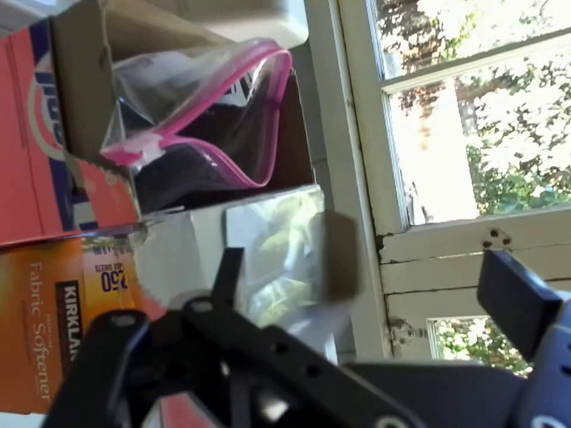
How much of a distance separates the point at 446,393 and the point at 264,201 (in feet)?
0.706

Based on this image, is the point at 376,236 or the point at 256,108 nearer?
the point at 256,108

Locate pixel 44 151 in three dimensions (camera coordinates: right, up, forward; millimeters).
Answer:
(-114, 29, 206)

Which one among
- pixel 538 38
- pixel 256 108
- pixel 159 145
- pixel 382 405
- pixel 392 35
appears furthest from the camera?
pixel 392 35

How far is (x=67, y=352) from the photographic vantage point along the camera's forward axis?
0.261m

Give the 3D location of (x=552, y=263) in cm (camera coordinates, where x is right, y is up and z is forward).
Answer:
(41.4, -7.6, 68.2)

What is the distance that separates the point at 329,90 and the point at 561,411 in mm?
709

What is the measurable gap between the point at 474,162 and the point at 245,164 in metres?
0.524

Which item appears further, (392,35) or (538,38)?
(392,35)

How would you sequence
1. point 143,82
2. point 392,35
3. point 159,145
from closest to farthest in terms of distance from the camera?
point 159,145 < point 143,82 < point 392,35

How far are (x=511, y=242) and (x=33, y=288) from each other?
2.200 ft

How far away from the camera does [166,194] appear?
264 millimetres

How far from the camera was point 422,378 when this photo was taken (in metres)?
0.091

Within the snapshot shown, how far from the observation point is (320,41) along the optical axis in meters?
0.742

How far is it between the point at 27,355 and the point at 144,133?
0.185 m

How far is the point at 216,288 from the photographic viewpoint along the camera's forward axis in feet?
0.415

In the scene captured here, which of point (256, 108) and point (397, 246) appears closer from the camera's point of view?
point (256, 108)

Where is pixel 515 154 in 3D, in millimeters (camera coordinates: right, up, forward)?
(372, 96, 710)

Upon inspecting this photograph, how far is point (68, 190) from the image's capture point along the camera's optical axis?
0.666ft

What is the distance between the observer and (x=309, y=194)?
353 mm

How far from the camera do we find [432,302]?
0.698 meters

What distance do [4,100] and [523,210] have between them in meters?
0.723

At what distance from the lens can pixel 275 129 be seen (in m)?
0.352
